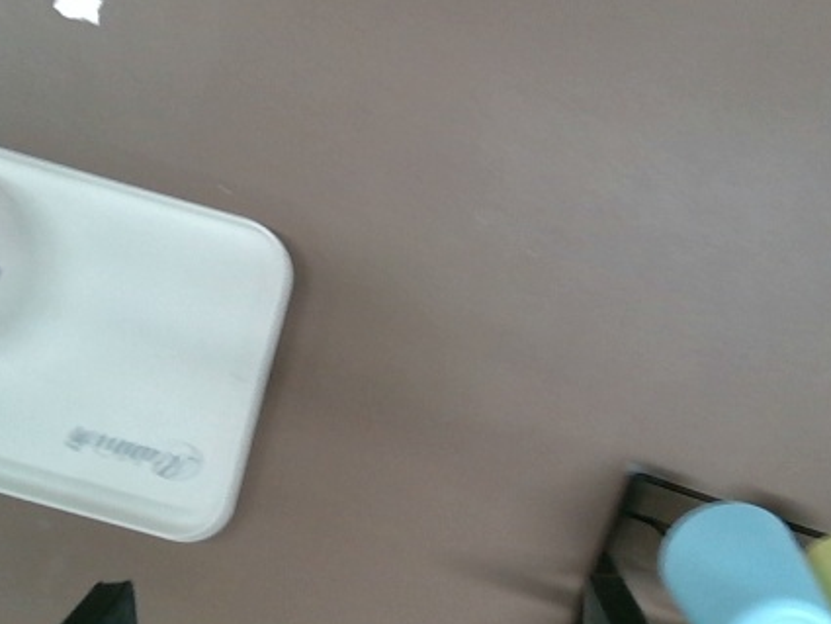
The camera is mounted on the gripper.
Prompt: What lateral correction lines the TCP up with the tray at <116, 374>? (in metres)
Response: 0.186 to the left

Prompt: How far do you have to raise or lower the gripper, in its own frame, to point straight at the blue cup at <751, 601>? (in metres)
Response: 0.097 down

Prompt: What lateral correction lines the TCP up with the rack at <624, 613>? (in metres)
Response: 0.047 to the right

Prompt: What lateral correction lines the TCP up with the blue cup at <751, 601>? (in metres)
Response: 0.173 to the right

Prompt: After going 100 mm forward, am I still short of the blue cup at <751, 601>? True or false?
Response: true

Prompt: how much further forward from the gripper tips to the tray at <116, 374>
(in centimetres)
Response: 33.4

